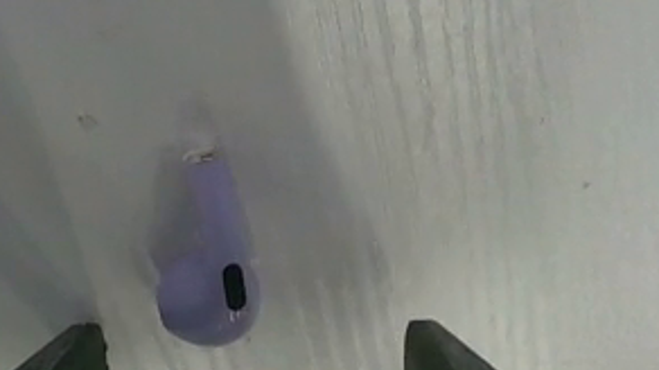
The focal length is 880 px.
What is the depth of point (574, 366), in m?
0.17
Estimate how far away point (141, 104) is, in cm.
12.5
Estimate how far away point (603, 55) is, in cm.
13.4
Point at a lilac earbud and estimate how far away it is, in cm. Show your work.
Position in the image: (208, 292)
Endpoints: (207, 152), (207, 344)
Span in the image = 344 − 152 = 192 px
True span ≈ 2.9 cm
Distance from the camera = focal length × true span / span in the image = 880 × 2.9 / 192 = 13.3 cm
